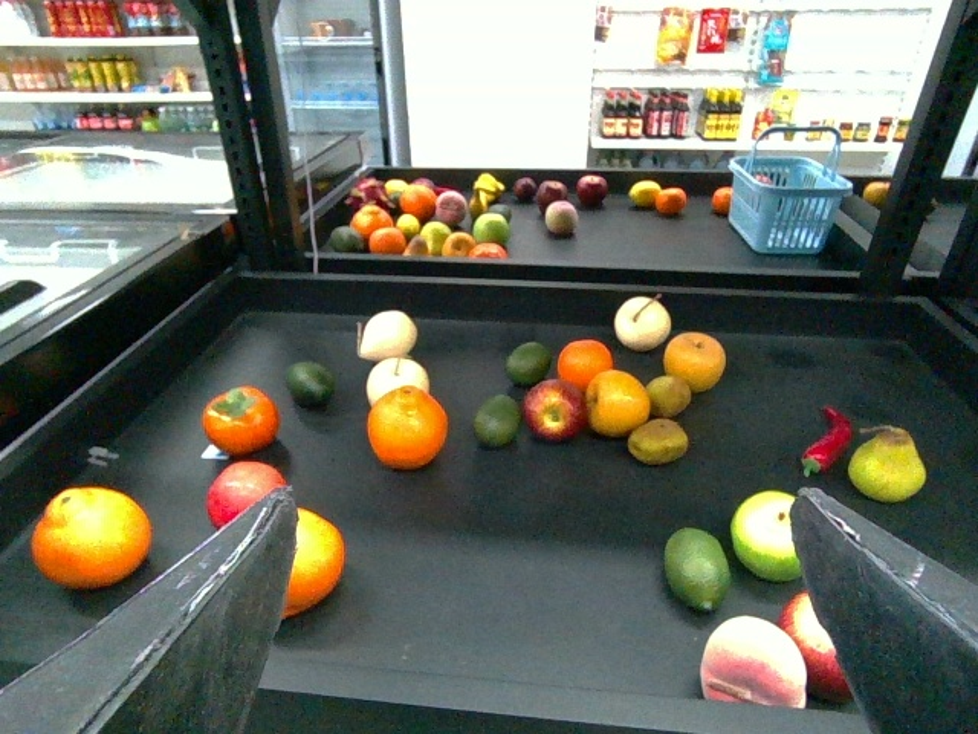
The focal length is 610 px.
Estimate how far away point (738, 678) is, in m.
0.46
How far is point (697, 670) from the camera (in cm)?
50.9
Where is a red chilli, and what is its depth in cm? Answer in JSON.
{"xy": [830, 447], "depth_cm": 71.6}
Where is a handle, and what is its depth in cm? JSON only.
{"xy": [830, 168], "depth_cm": 148.7}
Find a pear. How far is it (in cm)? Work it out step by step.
Pixel: (888, 473)
Endpoints: (860, 491), (916, 447)
Size in pixels = √((916 - 860)² + (491 - 447)²) = 71 px
Physical size ≈ 7.2 cm
Depth = focal length × physical size / size in pixels = 610 × 7.2 / 71 = 61.9 cm
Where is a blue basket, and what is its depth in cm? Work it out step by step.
Pixel: (786, 214)
Endpoints: (732, 189), (850, 189)
Size in pixels = 850 - 732 = 118 px
Physical size ≈ 26.8 cm
Depth = focal length × physical size / size in pixels = 610 × 26.8 / 118 = 138.5 cm
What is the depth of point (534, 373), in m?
0.88
